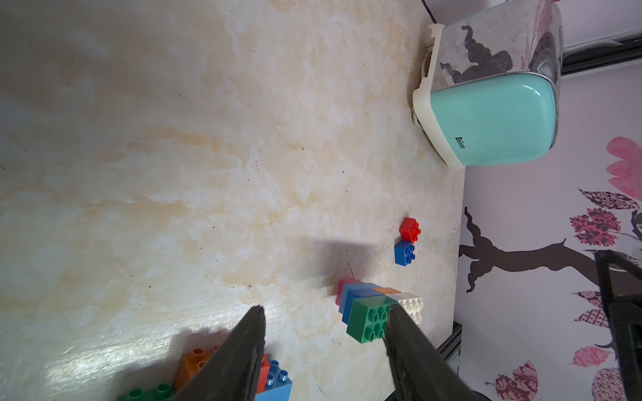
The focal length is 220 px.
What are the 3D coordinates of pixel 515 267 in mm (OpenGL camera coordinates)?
(549, -202, -641)

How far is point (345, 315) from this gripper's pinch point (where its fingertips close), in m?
0.174

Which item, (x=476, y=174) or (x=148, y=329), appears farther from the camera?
(x=476, y=174)

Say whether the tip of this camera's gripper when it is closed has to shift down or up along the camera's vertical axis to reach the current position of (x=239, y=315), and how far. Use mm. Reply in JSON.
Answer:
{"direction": "down", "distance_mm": 53}

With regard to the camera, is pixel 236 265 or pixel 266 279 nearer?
pixel 236 265

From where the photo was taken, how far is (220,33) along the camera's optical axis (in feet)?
0.589

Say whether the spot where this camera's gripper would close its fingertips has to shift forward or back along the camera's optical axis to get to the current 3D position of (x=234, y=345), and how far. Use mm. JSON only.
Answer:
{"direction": "back", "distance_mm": 24}

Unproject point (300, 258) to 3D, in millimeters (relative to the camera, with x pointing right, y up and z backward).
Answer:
(-25, -67, -248)

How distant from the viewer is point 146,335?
0.508 ft

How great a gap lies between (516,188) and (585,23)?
375 mm

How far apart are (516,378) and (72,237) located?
952mm

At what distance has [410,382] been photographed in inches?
2.96

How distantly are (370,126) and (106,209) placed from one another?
30.0cm

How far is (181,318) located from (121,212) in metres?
0.084

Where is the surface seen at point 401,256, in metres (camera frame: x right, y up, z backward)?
(0.136, -0.103, -0.389)

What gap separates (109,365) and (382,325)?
0.693 feet

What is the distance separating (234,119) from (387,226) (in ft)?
0.931

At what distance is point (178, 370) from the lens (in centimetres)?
16.7

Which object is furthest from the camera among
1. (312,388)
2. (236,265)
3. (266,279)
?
(312,388)

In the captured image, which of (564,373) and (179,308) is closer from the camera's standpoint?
(179,308)

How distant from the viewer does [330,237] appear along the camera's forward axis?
0.280 m

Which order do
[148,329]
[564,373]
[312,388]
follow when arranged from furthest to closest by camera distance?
[564,373]
[312,388]
[148,329]

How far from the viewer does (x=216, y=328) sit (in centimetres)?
18.8

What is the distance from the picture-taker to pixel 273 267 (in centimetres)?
22.4

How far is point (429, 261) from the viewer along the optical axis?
51.3 centimetres

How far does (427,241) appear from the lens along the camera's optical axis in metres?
0.500

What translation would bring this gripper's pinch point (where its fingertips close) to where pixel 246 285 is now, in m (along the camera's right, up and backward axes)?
(-0.070, -0.029, -0.110)
